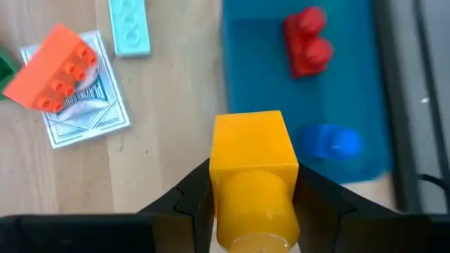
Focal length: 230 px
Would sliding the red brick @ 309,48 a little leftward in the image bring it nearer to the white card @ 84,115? yes
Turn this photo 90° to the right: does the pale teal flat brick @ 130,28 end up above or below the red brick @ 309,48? above
